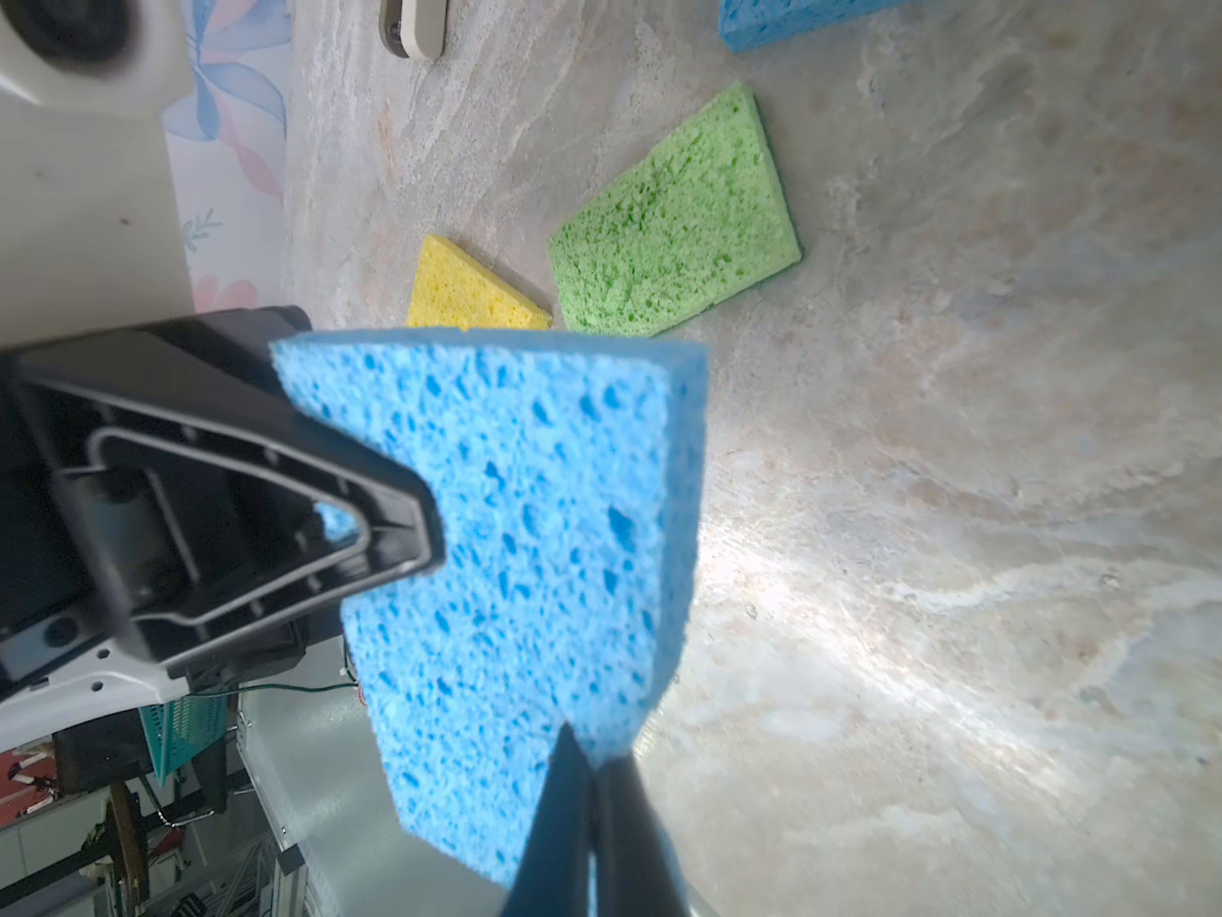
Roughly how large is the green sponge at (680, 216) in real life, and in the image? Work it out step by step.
True size ≈ 11.5 cm
Opposite edges: (556, 282), (774, 168)
Apparent size = √((774 - 556)² + (282 - 168)²) = 246 px
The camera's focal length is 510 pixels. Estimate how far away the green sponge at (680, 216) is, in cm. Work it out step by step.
Depth = focal length × true size / apparent size = 510 × 11.5 / 246 = 23.8 cm
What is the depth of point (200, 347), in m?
0.11
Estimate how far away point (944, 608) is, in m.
0.19
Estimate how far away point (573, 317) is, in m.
0.27
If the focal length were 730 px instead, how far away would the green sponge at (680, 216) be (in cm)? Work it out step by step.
Depth = focal length × true size / apparent size = 730 × 11.5 / 246 = 34.1 cm
